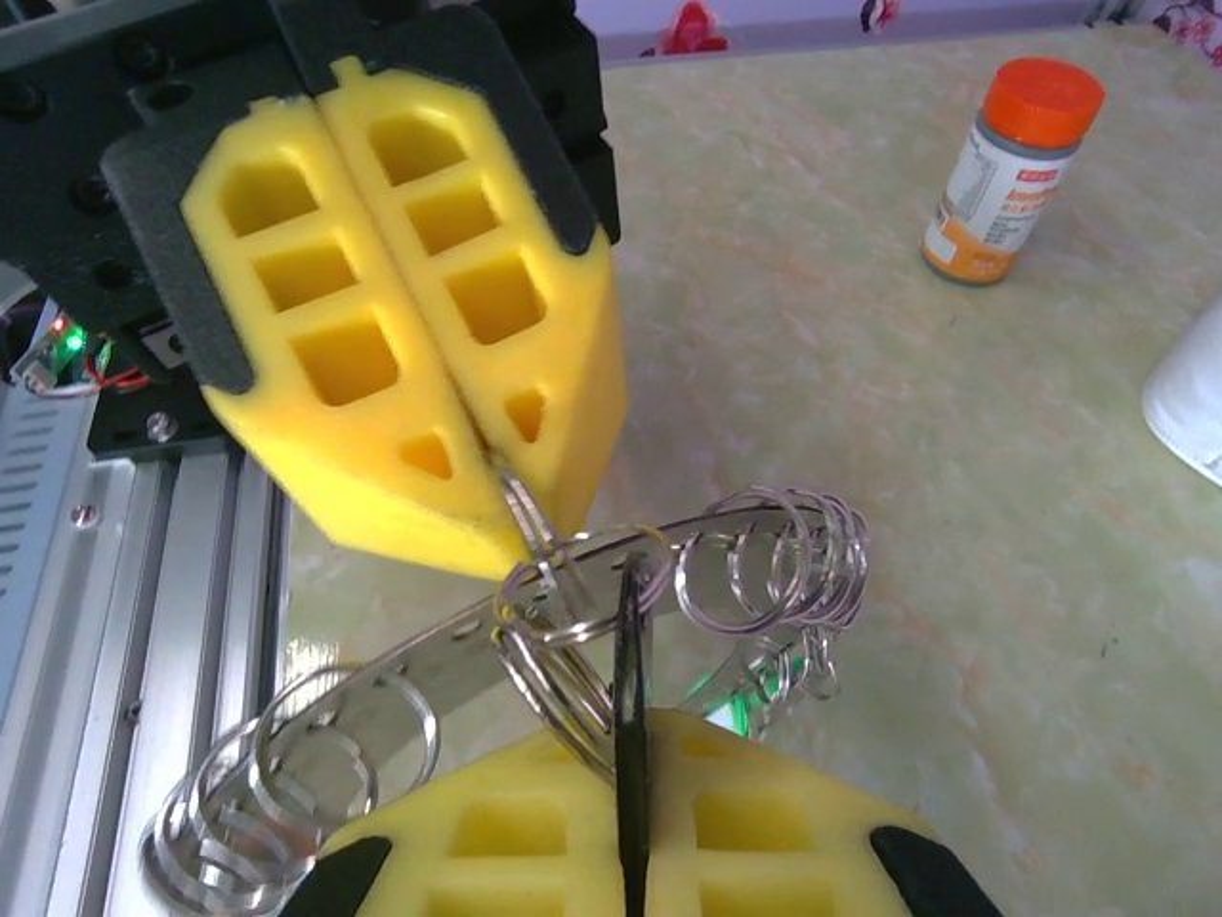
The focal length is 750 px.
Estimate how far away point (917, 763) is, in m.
0.278
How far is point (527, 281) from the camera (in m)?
0.094
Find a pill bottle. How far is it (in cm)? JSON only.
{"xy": [1041, 106], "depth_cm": 34.8}
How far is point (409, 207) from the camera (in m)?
0.090
